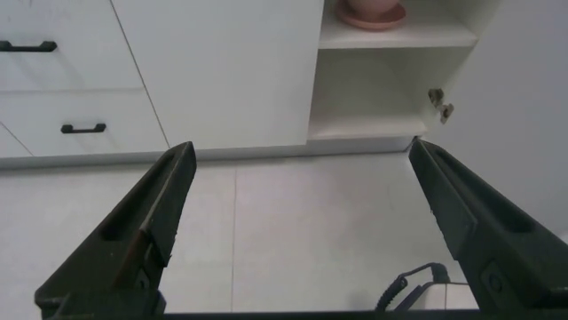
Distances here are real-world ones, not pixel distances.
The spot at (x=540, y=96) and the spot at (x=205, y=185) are 0.830 meters apart.
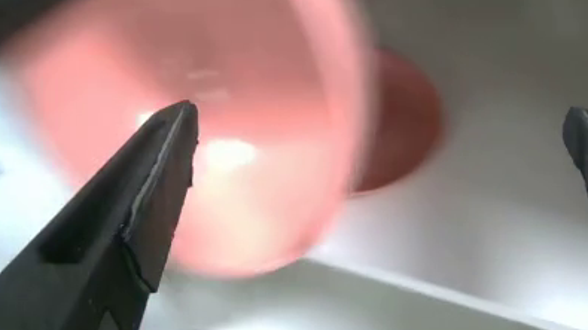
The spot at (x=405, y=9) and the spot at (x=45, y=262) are 0.456 meters apart.
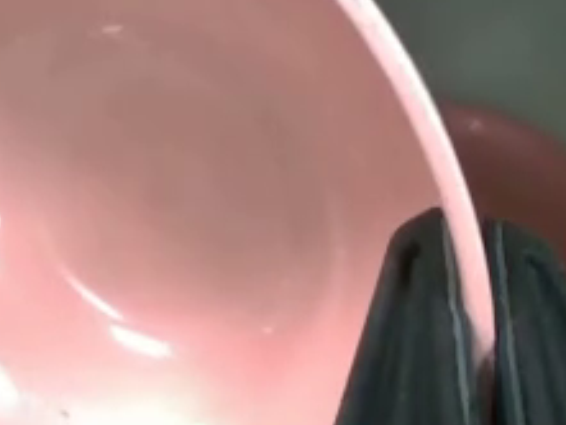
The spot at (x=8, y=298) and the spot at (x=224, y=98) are 0.064 meters apart.
